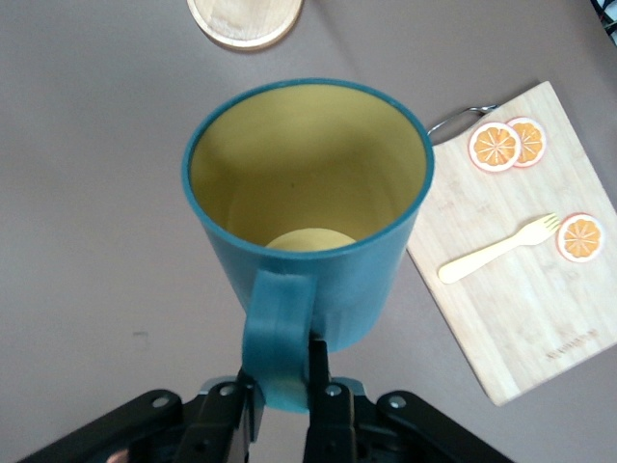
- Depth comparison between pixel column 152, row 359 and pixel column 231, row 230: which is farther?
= pixel column 152, row 359
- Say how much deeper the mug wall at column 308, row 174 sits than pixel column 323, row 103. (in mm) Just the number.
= 29
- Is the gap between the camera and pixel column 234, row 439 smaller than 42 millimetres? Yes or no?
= no
